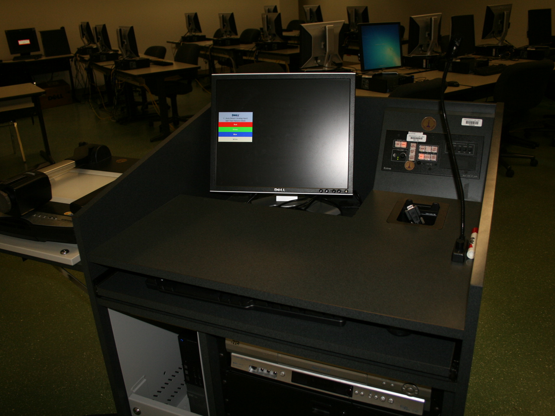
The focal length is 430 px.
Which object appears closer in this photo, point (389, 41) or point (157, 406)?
point (157, 406)

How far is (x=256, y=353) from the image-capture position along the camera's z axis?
109 cm

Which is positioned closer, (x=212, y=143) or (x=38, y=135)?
(x=212, y=143)

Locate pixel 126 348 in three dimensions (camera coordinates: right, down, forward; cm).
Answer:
(-45, 42, 127)

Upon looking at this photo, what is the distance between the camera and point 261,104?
4.32 feet

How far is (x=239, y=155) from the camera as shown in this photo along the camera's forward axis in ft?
4.40

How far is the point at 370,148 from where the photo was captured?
143 cm

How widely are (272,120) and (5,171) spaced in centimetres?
379

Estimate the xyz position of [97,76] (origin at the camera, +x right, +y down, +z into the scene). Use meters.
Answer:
(-3.22, -2.36, 7.62)

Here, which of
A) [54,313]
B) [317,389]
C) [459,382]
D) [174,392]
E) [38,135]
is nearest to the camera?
[459,382]

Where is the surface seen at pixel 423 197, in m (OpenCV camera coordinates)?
(0.43, -0.03, 1.26)

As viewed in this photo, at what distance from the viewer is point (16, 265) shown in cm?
257

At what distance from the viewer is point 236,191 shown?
133cm

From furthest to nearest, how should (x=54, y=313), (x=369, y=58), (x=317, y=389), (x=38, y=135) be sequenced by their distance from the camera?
(x=38, y=135) > (x=369, y=58) > (x=54, y=313) > (x=317, y=389)

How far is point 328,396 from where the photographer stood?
1.03 meters

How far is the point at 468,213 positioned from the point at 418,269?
36cm

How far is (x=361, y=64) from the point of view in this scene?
3.42 metres

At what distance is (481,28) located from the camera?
6.59 meters

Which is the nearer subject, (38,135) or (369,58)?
(369,58)

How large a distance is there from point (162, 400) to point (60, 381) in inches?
21.5

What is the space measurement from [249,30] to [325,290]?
6.87 m

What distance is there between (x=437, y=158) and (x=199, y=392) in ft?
3.49

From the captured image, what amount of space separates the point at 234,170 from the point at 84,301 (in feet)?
4.47
